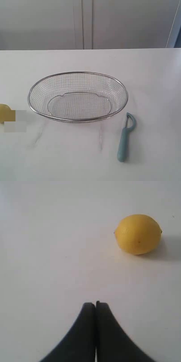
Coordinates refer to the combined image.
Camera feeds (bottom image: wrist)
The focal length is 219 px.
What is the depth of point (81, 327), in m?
0.09
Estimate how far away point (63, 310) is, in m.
0.26
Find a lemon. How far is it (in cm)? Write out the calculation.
Pixel: (137, 234)
Endpoints: (117, 242), (159, 226)
Apparent size = sqrt((159 - 117)^2 + (242 - 226)^2) = 45 px
Real size ≈ 6.0 cm
Distance from the camera = focal length * real size / apparent size = 219 * 6.0 / 45 = 29.2 cm
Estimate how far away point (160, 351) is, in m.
0.22
